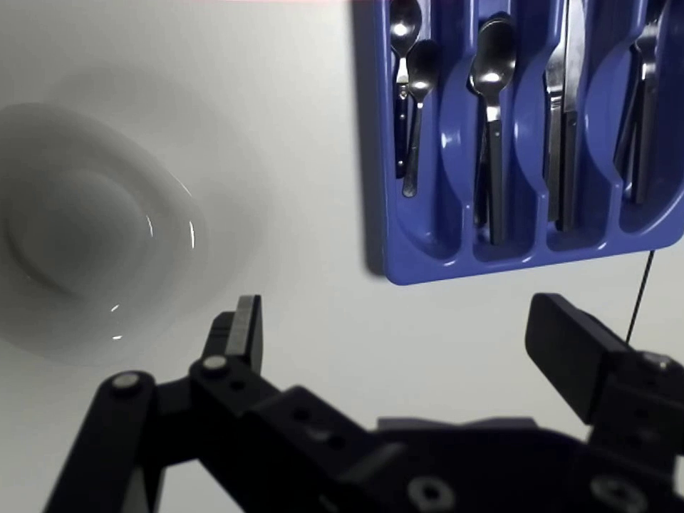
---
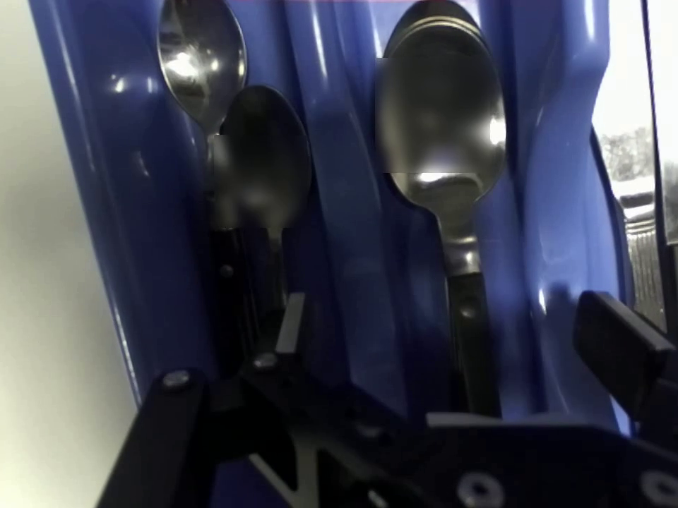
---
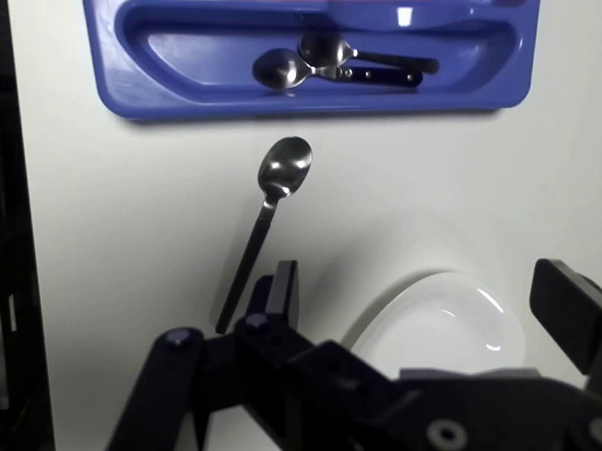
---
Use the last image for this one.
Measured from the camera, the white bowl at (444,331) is 48 cm away.
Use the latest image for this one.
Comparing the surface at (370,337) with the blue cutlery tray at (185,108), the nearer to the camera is the blue cutlery tray at (185,108).
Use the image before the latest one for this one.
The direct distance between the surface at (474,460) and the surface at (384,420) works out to 2 cm.
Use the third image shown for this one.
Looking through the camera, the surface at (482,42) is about 38 cm away.
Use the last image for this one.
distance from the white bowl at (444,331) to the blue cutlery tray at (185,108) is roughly 36 cm
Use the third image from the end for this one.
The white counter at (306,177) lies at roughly 44 cm from the camera.
